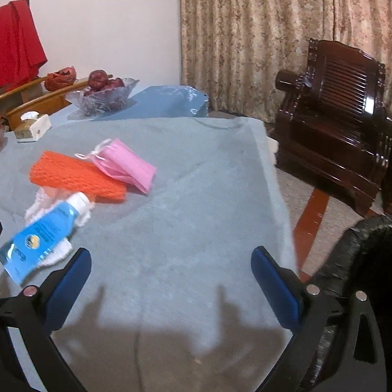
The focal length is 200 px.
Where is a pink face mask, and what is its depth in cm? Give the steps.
Location: (125, 163)
Opposite edges: (95, 147), (153, 181)
Apparent span = sqrt((153 - 95)^2 + (181 - 147)^2) = 67 px
Physical span ≈ 8.9 cm
Depth = focal length * physical span / apparent span = 200 * 8.9 / 67 = 26.6 cm
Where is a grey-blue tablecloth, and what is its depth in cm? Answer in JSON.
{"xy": [187, 213], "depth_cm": 22.9}
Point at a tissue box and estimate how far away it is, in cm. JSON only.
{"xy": [33, 127], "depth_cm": 47.8}
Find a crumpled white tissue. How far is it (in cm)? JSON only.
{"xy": [41, 206], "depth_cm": 21.5}
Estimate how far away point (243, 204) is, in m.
0.221
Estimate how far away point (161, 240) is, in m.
0.202
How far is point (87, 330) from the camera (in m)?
0.128
